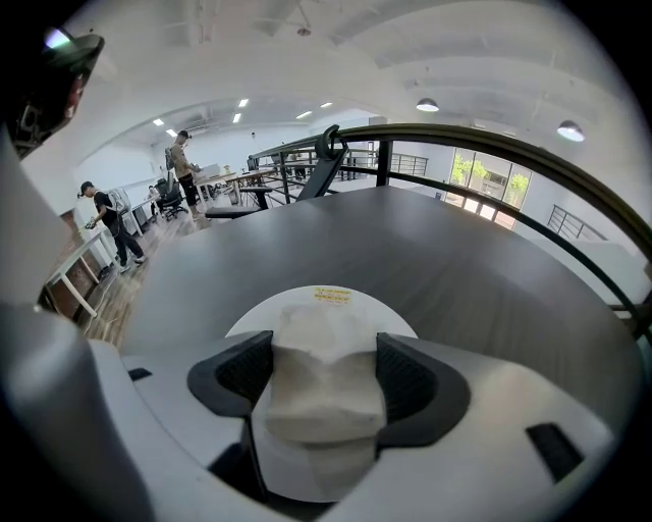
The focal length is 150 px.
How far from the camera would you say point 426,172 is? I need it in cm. I'd say 391.5 cm.
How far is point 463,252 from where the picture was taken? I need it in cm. It's roughly 21.1 cm from the lens.
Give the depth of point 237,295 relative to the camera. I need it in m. Point 237,295 sits about 0.161 m away.
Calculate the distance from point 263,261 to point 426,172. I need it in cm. That's roughly 552.2 cm.
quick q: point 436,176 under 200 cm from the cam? No
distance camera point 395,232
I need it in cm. It's about 25.9 cm away.
